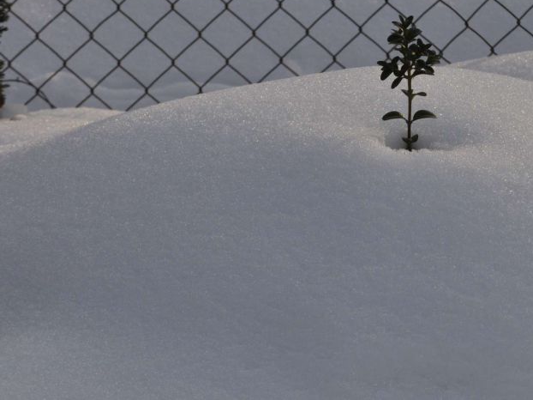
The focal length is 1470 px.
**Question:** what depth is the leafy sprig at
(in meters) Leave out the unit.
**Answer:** 1.39

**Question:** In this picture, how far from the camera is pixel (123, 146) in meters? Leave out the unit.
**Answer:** 1.40

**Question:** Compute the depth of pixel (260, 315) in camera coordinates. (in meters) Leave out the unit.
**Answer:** 1.22

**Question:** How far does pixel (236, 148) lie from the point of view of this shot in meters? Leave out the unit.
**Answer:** 1.37

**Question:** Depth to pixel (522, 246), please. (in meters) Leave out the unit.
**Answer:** 1.26

